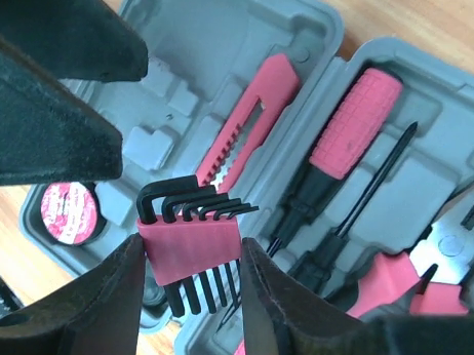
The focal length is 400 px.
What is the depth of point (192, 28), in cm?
23.6
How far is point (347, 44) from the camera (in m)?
0.211
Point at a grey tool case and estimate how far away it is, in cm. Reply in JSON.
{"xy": [209, 16], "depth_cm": 23.3}
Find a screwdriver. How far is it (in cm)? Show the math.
Position in the image: (360, 115)
Opposite edges: (312, 154), (345, 175)
Apparent span = sqrt((345 - 312)**2 + (175 - 154)**2) = 39 px
Actual span ~ 1.9 cm
Depth = focal length * actual span / apparent span = 400 * 1.9 / 39 = 19.5 cm
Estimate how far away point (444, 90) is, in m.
0.182
